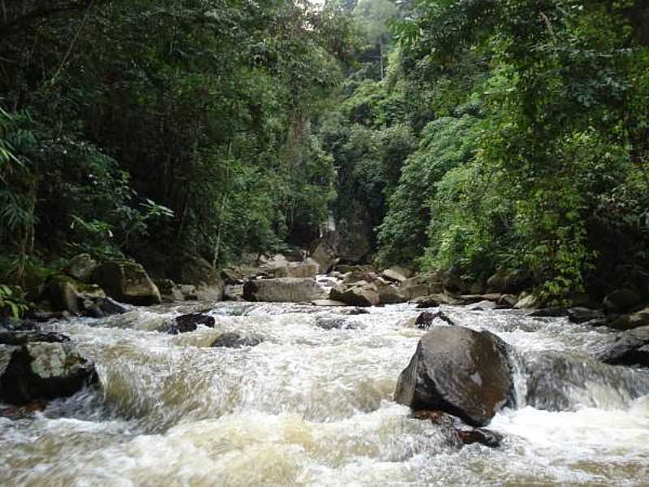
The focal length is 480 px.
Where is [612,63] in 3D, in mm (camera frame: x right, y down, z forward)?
(2459, -1532, 4090)

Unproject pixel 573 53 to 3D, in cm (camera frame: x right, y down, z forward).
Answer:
(208, -159, 401)

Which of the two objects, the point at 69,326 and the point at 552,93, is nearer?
the point at 552,93

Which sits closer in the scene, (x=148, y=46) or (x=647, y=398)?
(x=647, y=398)

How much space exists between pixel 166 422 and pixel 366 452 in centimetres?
176

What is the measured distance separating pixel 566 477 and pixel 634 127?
3.08 metres

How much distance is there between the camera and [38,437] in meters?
3.72

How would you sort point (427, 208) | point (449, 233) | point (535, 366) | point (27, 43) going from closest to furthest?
point (535, 366) → point (27, 43) → point (449, 233) → point (427, 208)

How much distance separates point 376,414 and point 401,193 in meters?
17.8

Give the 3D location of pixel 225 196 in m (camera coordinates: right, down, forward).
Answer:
(-3.08, -1.46, 15.01)

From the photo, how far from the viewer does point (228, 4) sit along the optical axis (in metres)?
7.44

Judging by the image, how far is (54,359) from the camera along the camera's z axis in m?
4.55

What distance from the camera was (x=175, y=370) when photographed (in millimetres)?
5055

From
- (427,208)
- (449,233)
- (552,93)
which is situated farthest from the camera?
(427,208)

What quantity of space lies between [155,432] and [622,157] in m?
7.56

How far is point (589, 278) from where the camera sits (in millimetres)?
9258

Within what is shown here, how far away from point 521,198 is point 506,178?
0.74 m

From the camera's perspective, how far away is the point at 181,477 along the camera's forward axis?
310 centimetres

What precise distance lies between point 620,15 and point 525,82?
1.42 metres

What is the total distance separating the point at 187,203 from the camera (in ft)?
44.8

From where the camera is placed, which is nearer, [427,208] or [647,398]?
[647,398]

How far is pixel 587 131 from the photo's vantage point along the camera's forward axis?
5086 mm

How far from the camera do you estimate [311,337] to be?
22.7 feet
